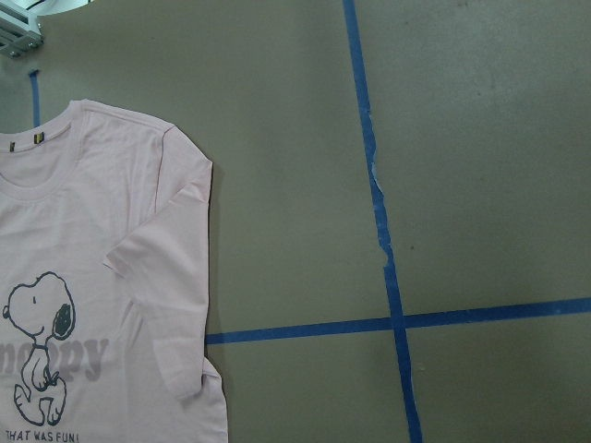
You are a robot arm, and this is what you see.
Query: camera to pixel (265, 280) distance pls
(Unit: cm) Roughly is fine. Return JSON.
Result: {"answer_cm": 39}
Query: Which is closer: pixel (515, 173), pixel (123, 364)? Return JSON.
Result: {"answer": "pixel (515, 173)"}
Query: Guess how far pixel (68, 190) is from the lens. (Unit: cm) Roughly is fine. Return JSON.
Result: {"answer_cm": 49}
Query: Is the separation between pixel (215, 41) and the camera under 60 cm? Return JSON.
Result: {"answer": true}
